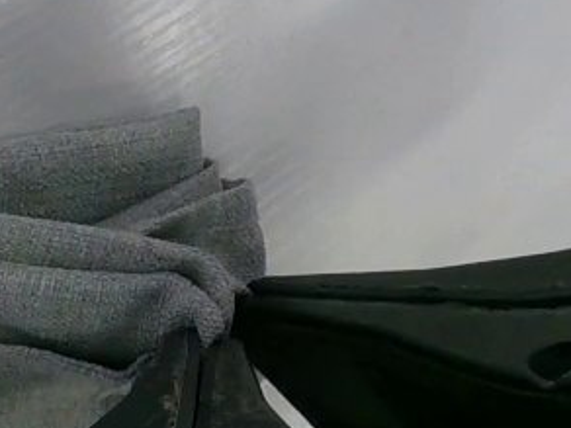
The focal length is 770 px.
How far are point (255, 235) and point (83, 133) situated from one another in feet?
0.15

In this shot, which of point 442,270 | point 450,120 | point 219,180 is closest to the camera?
point 442,270

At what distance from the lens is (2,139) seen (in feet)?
0.50

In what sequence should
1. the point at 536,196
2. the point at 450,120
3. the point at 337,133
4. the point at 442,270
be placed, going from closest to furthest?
1. the point at 442,270
2. the point at 337,133
3. the point at 450,120
4. the point at 536,196

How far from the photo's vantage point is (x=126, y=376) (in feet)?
0.48

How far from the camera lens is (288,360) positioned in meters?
0.14

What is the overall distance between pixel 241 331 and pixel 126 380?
0.03 m

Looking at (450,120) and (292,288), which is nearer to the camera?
(292,288)

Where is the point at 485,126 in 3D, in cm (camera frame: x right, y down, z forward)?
(6.3, -2.7, 24.8)

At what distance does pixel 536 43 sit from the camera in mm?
252

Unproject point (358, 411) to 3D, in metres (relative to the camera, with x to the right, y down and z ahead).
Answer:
(0.013, 0.035, 0.134)

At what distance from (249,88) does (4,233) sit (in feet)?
0.24

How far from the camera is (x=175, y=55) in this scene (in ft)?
0.57

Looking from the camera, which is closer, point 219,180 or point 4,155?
point 4,155

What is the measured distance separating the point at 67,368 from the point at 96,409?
13 millimetres

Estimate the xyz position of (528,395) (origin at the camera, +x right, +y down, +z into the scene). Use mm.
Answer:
(31, 24, 99)

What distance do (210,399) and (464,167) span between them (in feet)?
0.54

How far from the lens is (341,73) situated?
0.21 meters

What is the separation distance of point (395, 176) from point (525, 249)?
79 millimetres

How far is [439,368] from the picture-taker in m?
0.11

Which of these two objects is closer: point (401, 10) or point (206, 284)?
point (206, 284)

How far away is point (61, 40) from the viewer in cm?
15.7

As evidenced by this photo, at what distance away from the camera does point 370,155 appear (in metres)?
0.22
